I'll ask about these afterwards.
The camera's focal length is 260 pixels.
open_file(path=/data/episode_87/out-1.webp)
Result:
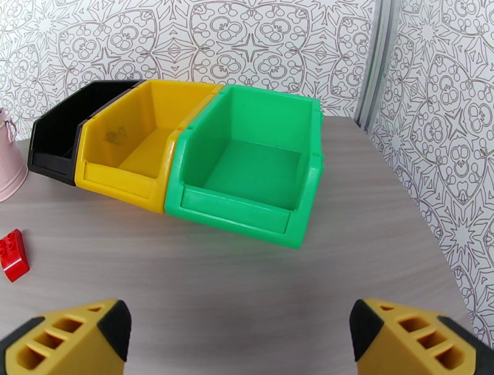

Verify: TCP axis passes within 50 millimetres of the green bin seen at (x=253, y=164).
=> yes
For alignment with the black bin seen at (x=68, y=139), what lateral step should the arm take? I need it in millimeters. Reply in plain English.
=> With respect to the gripper tips, the lateral displacement of the black bin seen at (x=68, y=139) is 255 millimetres left.
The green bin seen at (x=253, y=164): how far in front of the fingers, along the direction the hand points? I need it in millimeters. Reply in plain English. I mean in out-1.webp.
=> The forward offset of the green bin seen at (x=253, y=164) from the gripper's fingertips along the gripper's axis is 239 millimetres.
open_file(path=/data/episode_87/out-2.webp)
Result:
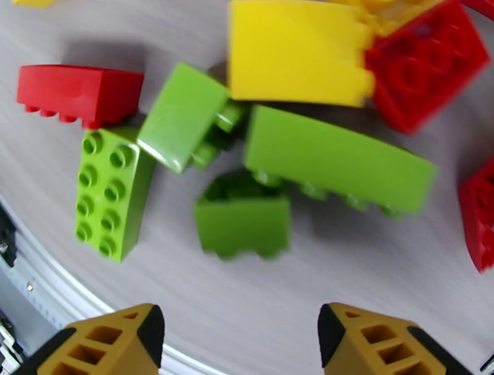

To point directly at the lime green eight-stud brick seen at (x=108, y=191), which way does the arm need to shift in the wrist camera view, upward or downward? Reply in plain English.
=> To face the lime green eight-stud brick seen at (x=108, y=191) head-on, the arm should shift in its camera frame up.
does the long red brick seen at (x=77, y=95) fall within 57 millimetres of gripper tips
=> no
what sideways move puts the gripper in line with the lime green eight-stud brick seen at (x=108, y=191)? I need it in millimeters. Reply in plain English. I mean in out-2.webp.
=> The lateral shift required before the jaws line up with the lime green eight-stud brick seen at (x=108, y=191) is 61 millimetres left.
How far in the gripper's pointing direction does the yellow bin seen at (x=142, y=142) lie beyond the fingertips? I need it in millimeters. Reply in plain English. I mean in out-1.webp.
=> Along where the gripper points, the separation between its tips and the yellow bin seen at (x=142, y=142) is 275 millimetres.
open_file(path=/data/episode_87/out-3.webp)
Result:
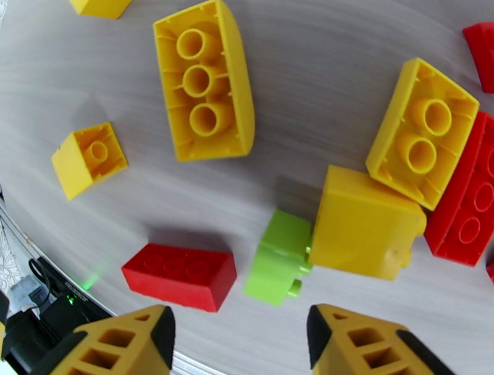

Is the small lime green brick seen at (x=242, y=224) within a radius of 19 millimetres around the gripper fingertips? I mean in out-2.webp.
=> no
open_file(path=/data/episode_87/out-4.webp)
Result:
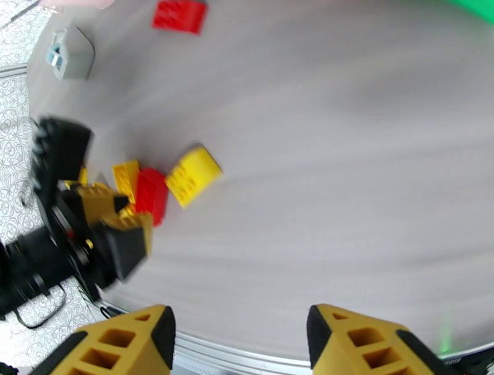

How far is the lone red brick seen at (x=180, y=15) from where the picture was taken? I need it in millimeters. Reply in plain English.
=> Measured from the camera, the lone red brick seen at (x=180, y=15) is 190 millimetres away.
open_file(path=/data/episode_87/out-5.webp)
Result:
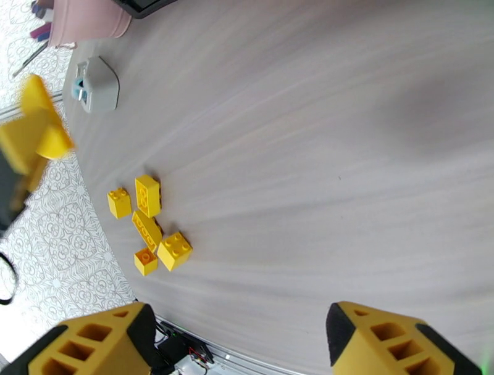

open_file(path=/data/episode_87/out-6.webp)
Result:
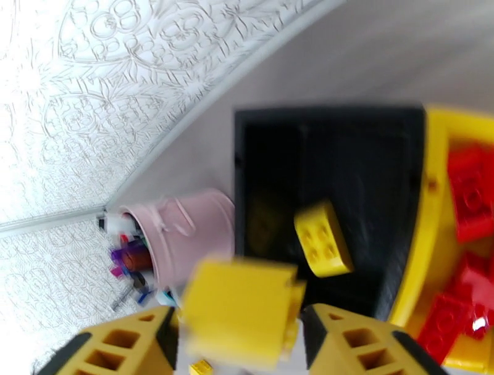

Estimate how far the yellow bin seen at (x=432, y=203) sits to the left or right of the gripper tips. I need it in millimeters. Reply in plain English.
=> To line the gripper up with the yellow bin seen at (x=432, y=203), it needs to move 81 millimetres right.
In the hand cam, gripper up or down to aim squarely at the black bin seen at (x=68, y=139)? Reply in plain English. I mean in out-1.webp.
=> In the gripper's camera frame, the direction toward the black bin seen at (x=68, y=139) is up.
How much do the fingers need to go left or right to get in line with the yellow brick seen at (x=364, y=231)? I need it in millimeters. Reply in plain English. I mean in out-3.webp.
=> I need to move sideways to line up with the yellow brick seen at (x=364, y=231), and the move is 40 millimetres right.
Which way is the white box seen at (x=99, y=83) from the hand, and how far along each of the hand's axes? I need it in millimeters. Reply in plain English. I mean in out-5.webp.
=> In the tool frame, the white box seen at (x=99, y=83) is offset from the fingertips by 210 millimetres left, 81 millimetres up and 280 millimetres forward.
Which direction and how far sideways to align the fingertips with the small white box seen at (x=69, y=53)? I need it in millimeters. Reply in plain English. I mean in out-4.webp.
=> Seen from the wrist camera, the small white box seen at (x=69, y=53) is offset from the fingertips by 243 millimetres left.
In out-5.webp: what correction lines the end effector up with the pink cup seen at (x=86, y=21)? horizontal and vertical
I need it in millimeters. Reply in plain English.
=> In the wrist camera view, aligning the jaws with the pink cup seen at (x=86, y=21) takes a move of 194 millimetres left and 168 millimetres up.
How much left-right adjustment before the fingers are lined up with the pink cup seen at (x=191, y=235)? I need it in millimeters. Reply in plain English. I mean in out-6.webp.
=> Compared with the fingertips, the pink cup seen at (x=191, y=235) sits off to the side by 51 millimetres left.
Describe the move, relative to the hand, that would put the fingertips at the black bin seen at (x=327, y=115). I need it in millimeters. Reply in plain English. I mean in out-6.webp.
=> The three-part move needed to put the fingertips on the black bin seen at (x=327, y=115) is 39 millimetres right, 62 millimetres up and 70 millimetres forward.
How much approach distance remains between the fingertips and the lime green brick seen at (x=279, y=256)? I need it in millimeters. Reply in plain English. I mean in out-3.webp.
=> Along the tool axis, the lime green brick seen at (x=279, y=256) sits beyond the tool tip by 19 millimetres.
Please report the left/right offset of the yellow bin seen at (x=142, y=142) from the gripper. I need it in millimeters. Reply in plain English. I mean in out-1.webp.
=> To line the gripper up with the yellow bin seen at (x=142, y=142), it needs to move 145 millimetres left.
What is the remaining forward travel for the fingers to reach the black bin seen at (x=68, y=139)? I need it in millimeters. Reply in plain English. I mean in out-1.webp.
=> The forward distance from the fingertips along the gripper's pointing direction to the black bin seen at (x=68, y=139) is 244 millimetres.
